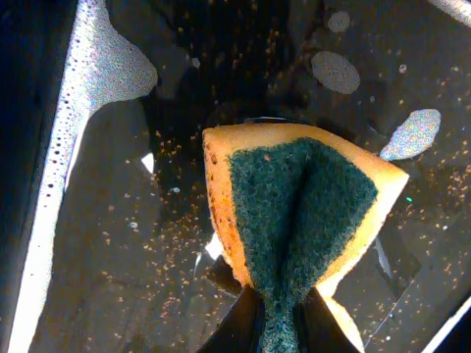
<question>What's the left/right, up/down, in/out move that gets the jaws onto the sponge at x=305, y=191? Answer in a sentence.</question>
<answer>The fingertips need to go 0.8 cm right, 3.2 cm up and 0.3 cm forward.</answer>
